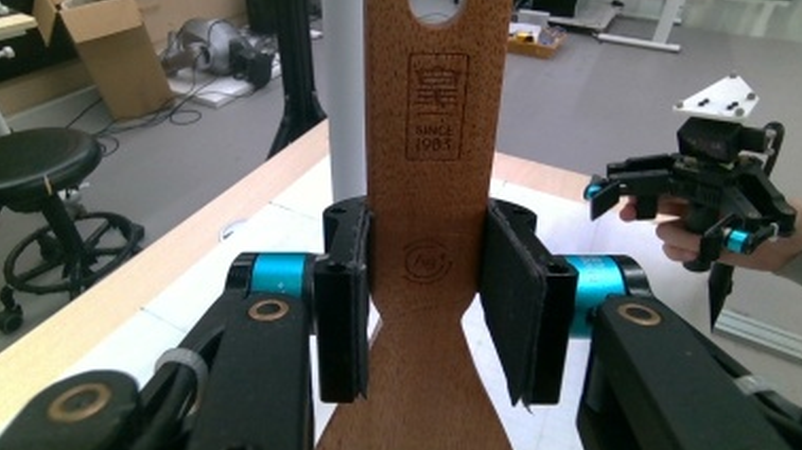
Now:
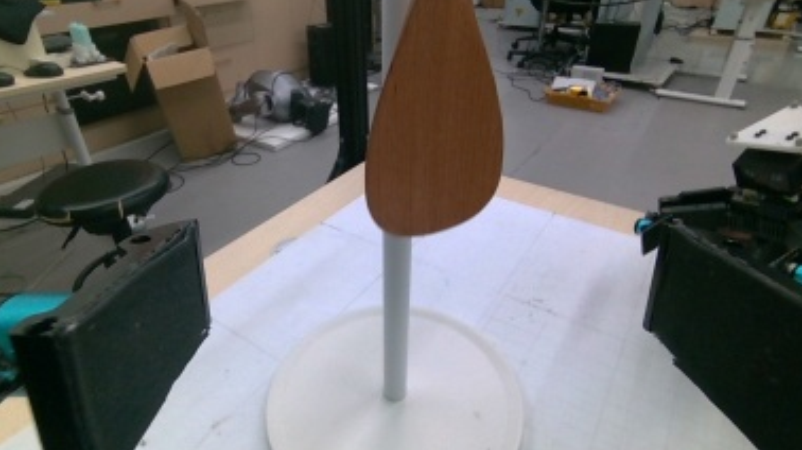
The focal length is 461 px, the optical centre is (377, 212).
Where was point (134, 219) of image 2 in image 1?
[66, 194]
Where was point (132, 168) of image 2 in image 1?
[56, 138]
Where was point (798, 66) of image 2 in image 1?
[727, 9]
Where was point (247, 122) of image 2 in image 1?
[183, 76]
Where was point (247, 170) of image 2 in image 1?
[187, 130]
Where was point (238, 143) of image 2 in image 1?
[175, 100]
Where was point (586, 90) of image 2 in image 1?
[532, 35]
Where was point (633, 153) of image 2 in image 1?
[576, 101]
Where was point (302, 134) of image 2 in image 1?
[244, 89]
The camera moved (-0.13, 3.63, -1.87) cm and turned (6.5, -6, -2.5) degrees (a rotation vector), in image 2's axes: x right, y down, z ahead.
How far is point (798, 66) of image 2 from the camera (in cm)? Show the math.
Match in image 1: (727, 9)
Lens distortion: small
With the camera's turn undone = (727, 9) rotated by (-6.5, 6, 2.5) degrees = (800, 71)
Shift in y = 71 - 66 = 5 px, too small to triangulate
Depth by eye ≈ 373.0 cm
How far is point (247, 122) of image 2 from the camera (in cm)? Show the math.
Match in image 1: (183, 76)
Lens distortion: small
With the camera's turn undone = (183, 76) rotated by (-6.5, 6, 2.5) degrees = (246, 128)
Shift in y = 128 - 122 = 6 px, too small to triangulate
Depth by eye ≈ 263.3 cm
